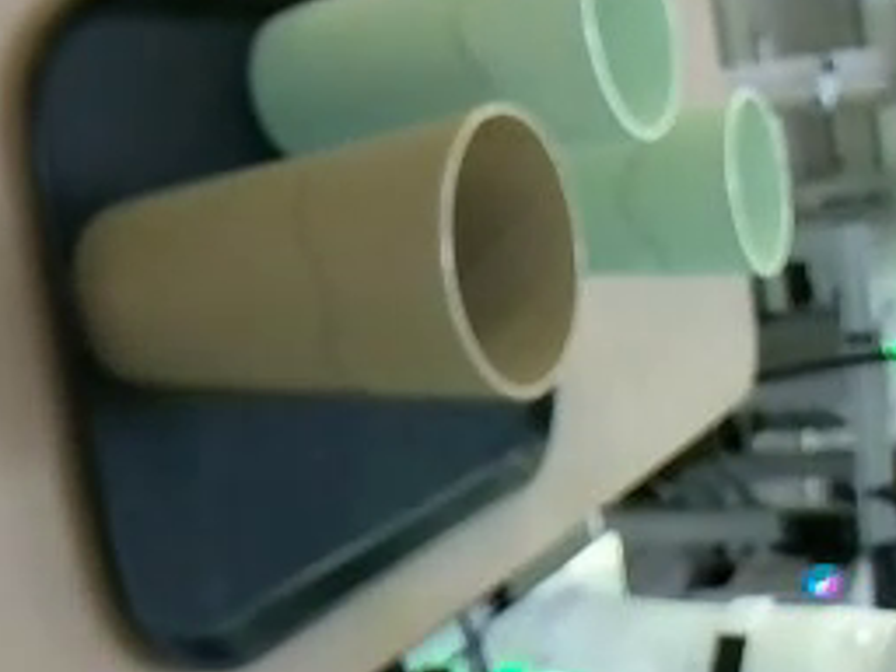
The true width of the tan cup at (397,267) is 7.1 centimetres.
When the tan cup at (397,267) and the green cup at (551,22) are compared by distance to the camera, the closer is the tan cup.
Tip to tip, the tan cup at (397,267) measures about 16.7 centimetres.
The camera sees the tray at (250,505) at a depth of 50.5 centimetres.
